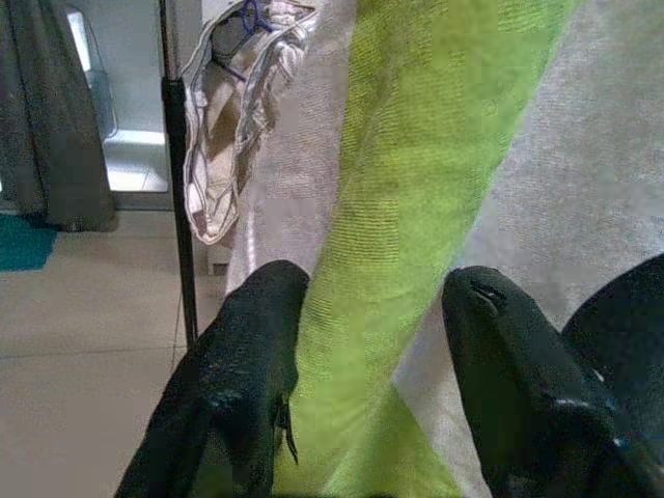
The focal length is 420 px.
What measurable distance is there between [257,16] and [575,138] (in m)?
0.556

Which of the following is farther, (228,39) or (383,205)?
(228,39)

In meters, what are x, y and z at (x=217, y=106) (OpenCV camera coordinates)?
(-0.162, -0.208, 0.583)

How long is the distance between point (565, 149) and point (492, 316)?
0.145 ft

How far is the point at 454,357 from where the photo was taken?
8.7 cm

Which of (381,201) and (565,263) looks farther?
(565,263)

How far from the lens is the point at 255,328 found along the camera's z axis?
7.2 cm

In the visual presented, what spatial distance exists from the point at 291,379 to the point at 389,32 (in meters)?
0.066

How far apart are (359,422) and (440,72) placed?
7.4 centimetres

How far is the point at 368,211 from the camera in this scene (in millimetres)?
73

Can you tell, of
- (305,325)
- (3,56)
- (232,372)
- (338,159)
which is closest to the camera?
(232,372)

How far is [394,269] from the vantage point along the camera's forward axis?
0.075m

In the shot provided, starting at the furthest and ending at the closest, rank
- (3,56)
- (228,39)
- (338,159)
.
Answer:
1. (3,56)
2. (228,39)
3. (338,159)

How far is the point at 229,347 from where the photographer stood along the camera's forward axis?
0.066 meters

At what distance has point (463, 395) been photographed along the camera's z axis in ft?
0.273

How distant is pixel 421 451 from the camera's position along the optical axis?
0.123 m

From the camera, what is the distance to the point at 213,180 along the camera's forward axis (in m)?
0.611

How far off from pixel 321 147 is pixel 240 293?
2.12 inches

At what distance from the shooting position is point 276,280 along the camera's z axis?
0.288ft

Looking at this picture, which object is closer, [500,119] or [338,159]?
[500,119]

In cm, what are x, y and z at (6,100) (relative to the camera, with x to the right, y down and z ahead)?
(-77.5, -36.8, 98.1)

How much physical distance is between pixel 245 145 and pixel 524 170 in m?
0.514

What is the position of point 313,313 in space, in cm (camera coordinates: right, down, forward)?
(-0.4, 1.2, 8.2)
